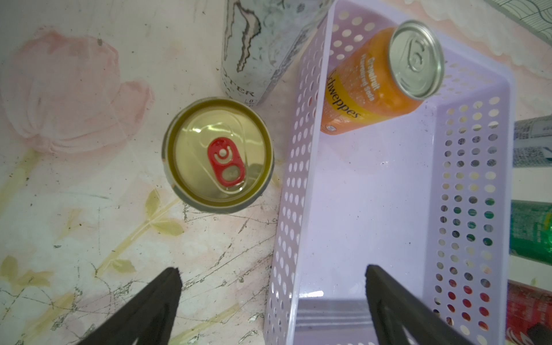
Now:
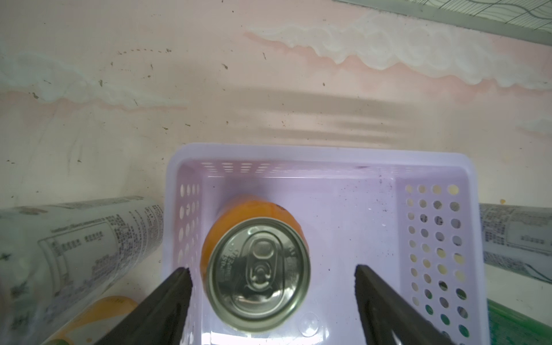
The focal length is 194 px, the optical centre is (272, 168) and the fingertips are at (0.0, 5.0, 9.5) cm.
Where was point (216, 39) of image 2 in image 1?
out of view
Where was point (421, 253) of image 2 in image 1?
[454, 170]
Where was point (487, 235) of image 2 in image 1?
[515, 136]
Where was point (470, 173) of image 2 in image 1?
[511, 83]
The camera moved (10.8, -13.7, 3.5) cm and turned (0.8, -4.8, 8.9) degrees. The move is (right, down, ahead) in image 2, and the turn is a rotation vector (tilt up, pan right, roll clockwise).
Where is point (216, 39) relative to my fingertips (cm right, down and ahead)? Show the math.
In image 1: out of view, so can't triangulate
Depth ≈ 22.5 cm
Right of the camera ≈ -6.5 cm
Down from the camera ≈ -14.0 cm
Offset = (right, down, depth) - fingertips = (-6.5, -14.0, 22.5) - (0.0, 5.0, 9.5) = (-6.5, -19.0, 13.0) cm
Between the fingers? no
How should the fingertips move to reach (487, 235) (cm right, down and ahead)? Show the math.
In image 1: (515, 136)
Lens distortion: small
Corrected for the turn = (515, 136) rotated by (-0.8, 4.8, -8.9) degrees = (552, 92)
Disparity in y = 92 - 235 = -143 px
Pixels from centre = 92 - 168 = -76 px
Depth = (focal length × move down - pixels from centre × move ahead) / disparity = (194 × (-13.7) - (-76) × 3.5) / (-143) = (-2657.8 - (-266)) / (-143) = -2391.8 / (-143) = 16.7 cm
Right of the camera ≈ 18.6 cm
Down from the camera ≈ 5.5 cm
Offset = (right, down, depth) - fingertips = (18.6, 5.5, 16.7) - (0.0, 5.0, 9.5) = (18.6, 0.5, 7.2) cm
Between the fingers? no
